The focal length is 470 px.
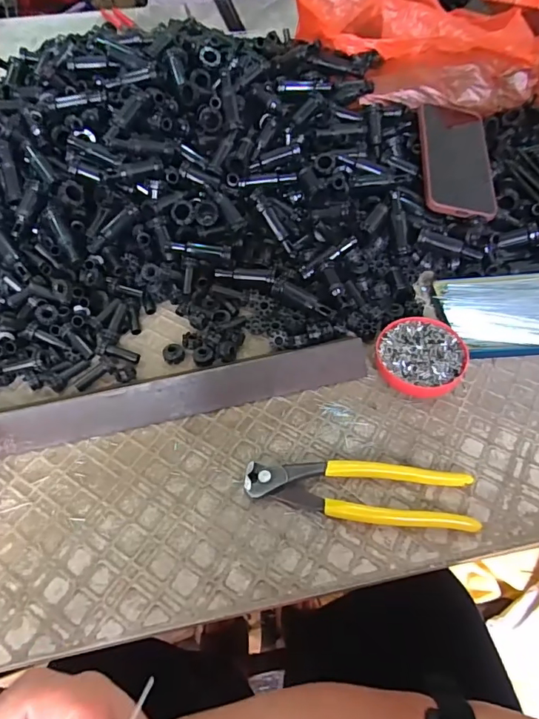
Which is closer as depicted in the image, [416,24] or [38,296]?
[38,296]

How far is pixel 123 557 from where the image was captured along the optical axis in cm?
32.8

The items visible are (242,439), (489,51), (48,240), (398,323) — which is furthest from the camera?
(489,51)

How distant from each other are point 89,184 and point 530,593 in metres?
0.96

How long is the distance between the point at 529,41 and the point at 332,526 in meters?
0.63

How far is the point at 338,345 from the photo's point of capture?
422mm

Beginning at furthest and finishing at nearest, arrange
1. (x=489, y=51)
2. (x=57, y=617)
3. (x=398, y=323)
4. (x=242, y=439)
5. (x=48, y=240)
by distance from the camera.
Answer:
(x=489, y=51) → (x=48, y=240) → (x=398, y=323) → (x=242, y=439) → (x=57, y=617)

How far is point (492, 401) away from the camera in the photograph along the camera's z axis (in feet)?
1.31

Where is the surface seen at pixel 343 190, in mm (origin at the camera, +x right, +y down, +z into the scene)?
(82, -186, 515)

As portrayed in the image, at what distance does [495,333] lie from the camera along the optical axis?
1.450 ft

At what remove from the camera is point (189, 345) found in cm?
43.5

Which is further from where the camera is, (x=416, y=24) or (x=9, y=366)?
(x=416, y=24)

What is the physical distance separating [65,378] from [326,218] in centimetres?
31.7

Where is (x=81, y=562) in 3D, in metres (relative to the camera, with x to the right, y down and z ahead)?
(-0.132, 0.142, 0.327)

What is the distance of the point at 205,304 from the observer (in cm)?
47.7

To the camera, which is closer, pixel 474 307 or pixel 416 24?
pixel 474 307

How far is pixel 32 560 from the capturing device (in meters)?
0.33

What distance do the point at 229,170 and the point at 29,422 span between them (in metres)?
0.32

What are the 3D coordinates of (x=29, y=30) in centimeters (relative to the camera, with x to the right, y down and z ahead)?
(-54.8, -74.9, 106.4)

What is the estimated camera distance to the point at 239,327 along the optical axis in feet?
1.50

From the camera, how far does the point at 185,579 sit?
0.32 m

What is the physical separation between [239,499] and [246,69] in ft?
1.68

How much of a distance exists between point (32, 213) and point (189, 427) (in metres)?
0.29
